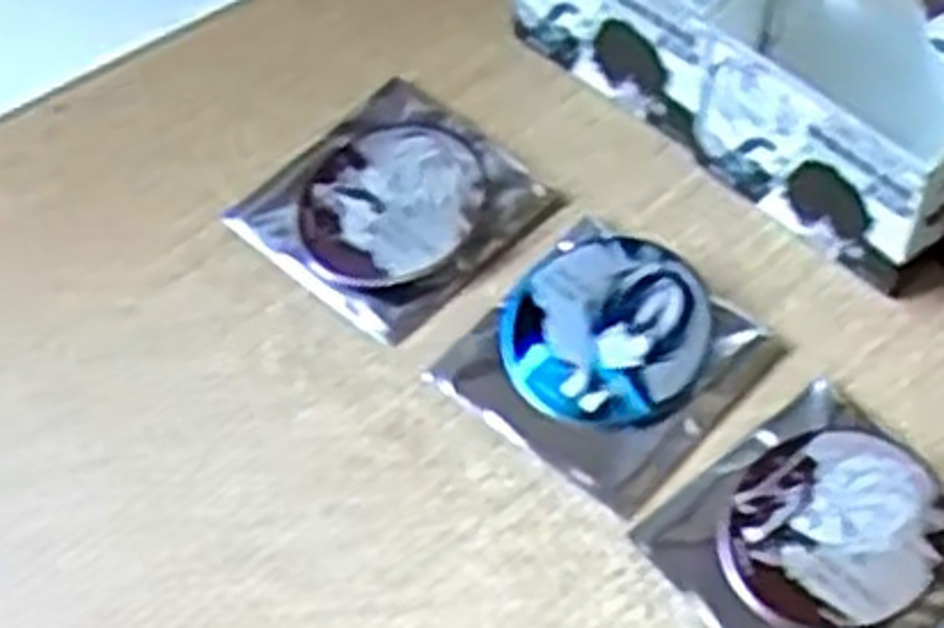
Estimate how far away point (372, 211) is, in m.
0.421
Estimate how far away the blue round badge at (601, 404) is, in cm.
39.7
